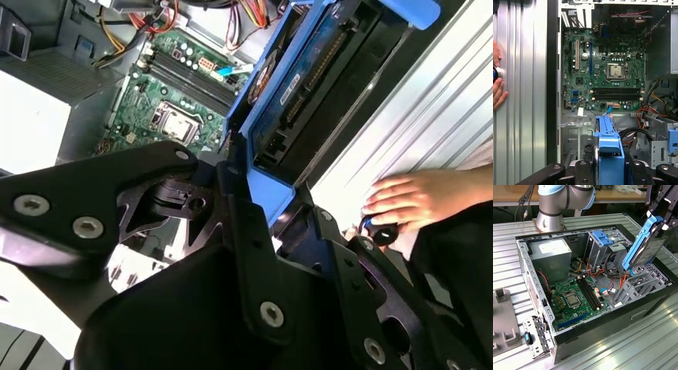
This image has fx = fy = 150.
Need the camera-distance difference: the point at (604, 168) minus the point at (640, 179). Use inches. Approximately 1.4 in
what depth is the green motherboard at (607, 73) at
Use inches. Approximately 17.7 in
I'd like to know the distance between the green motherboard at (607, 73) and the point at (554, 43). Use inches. Approximately 7.7 in
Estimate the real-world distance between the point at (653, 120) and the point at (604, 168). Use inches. Approximately 11.6 in
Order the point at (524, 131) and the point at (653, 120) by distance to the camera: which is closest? The point at (653, 120)
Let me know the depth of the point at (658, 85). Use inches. Approximately 17.1 in
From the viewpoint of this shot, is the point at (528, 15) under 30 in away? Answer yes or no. Yes
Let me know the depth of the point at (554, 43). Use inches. Approximately 12.1 in
